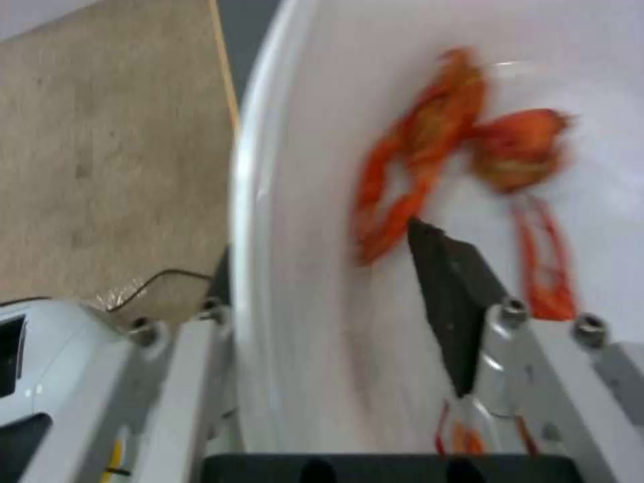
Is the crayfish scraps located at <430, 141> less than 300 millimeters out from the lens? Answer yes or no.
Answer:
yes
Q: distance between the crayfish scraps located at <430, 141> and the spot at <596, 223>? A rough figure will do.
Answer:
88 millimeters
Between the spot at <29, 170> and the spot at <32, 439>, what's the distance? A rough figure will do.
Answer:
784 millimeters
Is the spot at <596, 223> further back in the scene than the spot at <174, 249>? Answer yes or no.
Answer:
no
From where this photo was taken, how far away is the spot at <32, 439>? A rough figure will do.
Answer:
547 millimeters
quick q: the spot at <598, 202> under 80 millimeters from the cam? Answer yes or no.
Answer:
no
